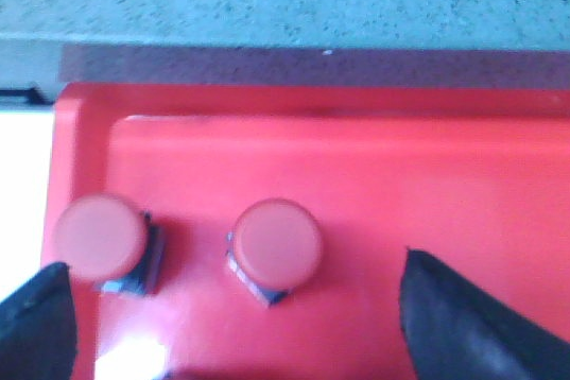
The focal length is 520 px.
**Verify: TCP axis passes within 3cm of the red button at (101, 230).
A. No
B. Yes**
A

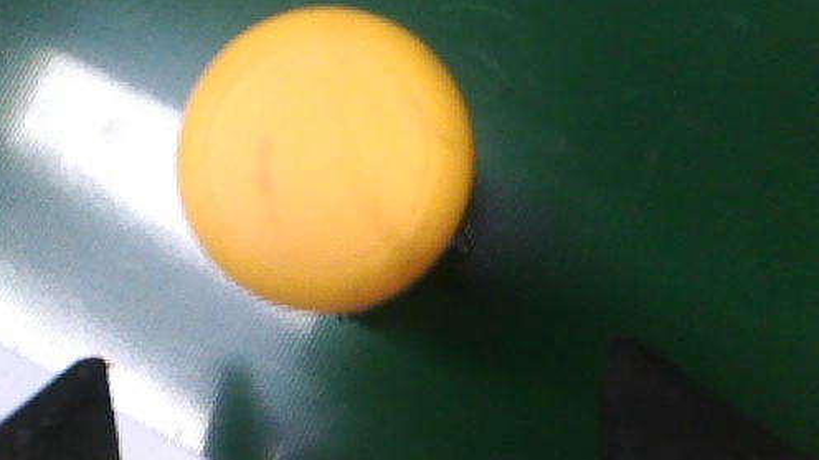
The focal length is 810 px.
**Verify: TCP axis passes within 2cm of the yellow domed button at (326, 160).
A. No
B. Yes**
A

